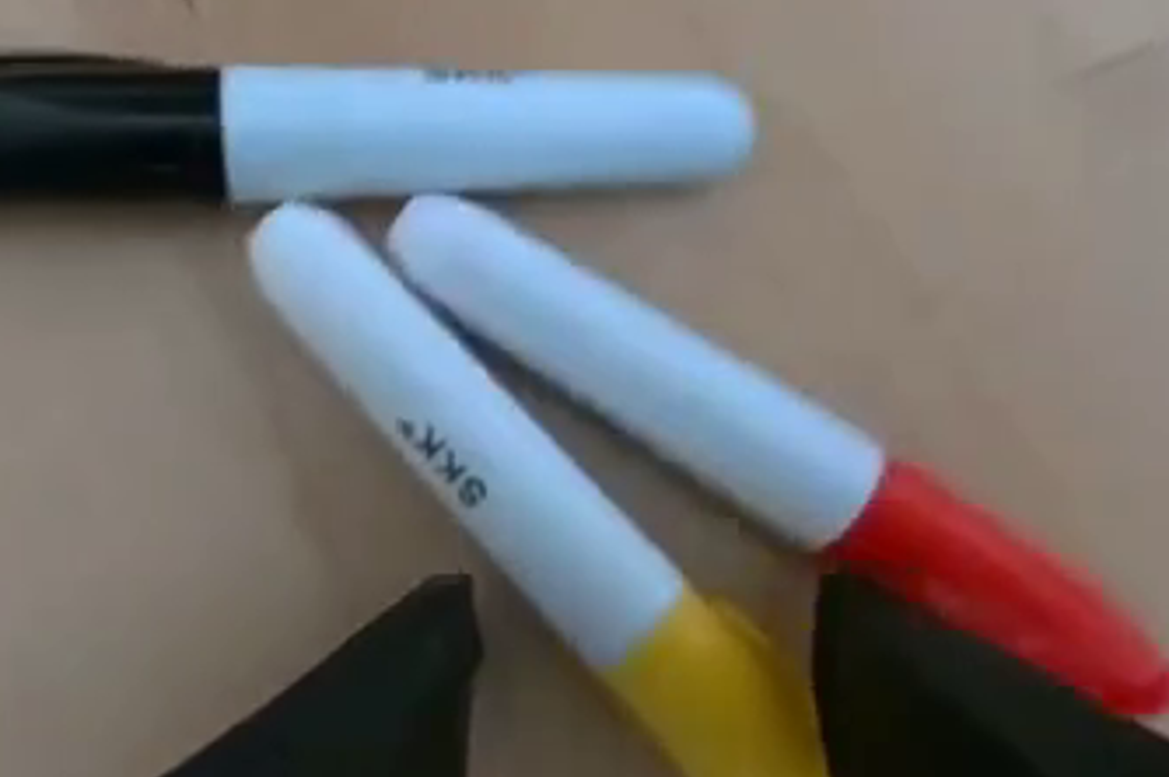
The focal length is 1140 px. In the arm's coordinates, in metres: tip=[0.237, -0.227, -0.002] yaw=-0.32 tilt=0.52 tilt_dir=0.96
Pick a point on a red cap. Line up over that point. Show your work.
Red cap: pixel (992, 582)
Going straight down, the gripper lands at: (630, 619)
Error right in the picture ~ 0.033 m
Error up in the picture ~ 0.003 m
Picture right, in the arm's axes = (cos(yaw), sin(yaw)) = (cos(-0.32), sin(-0.32)) = (0.949, -0.315)
Picture up, in the arm's axes = (-sin(yaw), cos(yaw)) = (0.315, 0.949)
Move = error right * picture right + error up * picture up = 0.033 * (0.949, -0.315) + 0.003 * (0.315, 0.949) = (0.032, -0.008) m
Target = tip + move = (0.237, -0.227) + (0.032, -0.008) = (0.269, -0.235) m
Length of the move = sqrt(0.032**2 + (-0.008)**2) = 0.033 m
Lined up before moving (within 0.02 m)? 0.033 >= 0.02, so no
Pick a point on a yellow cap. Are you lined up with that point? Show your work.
Yellow cap: pixel (740, 729)
Going straight down, the gripper lands at: (630, 619)
Error right in the picture ~ 0.008 m
Error up in the picture ~ -0.009 m
Picture right, in the arm's axes = (cos(yaw), sin(yaw)) = (cos(-0.32), sin(-0.32)) = (0.949, -0.315)
Picture up, in the arm's axes = (-sin(yaw), cos(yaw)) = (0.315, 0.949)
Move = error right * picture right + error up * picture up = 0.008 * (0.949, -0.315) + (-0.009) * (0.315, 0.949) = (0.005, -0.011) m
Target = tip + move = (0.237, -0.227) + (0.005, -0.011) = (0.242, -0.238) m
Length of the move = sqrt(0.005**2 + (-0.011)**2) = 0.012 m
Lined up (within 0.02 m)? 0.012 < 0.02, so yes
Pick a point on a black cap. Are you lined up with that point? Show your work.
Black cap: pixel (8, 131)
Going straight down, the gripper lands at: (630, 619)
Error right in the picture ~ -0.057 m
Error up in the picture ~ 0.042 m
Picture right, in the arm's axes = (cos(yaw), sin(yaw)) = (cos(-0.32), sin(-0.32)) = (0.949, -0.315)
Picture up, in the arm's axes = (-sin(yaw), cos(yaw)) = (0.315, 0.949)
Move = error right * picture right + error up * picture up = -0.057 * (0.949, -0.315) + 0.042 * (0.315, 0.949) = (-0.041, 0.058) m
Target = tip + move = (0.237, -0.227) + (-0.041, 0.058) = (0.196, -0.169) m
Length of the move = sqrt((-0.041)**2 + 0.058**2) = 0.071 m
Lined up (within 0.02 m)? 0.071 >= 0.02, so no
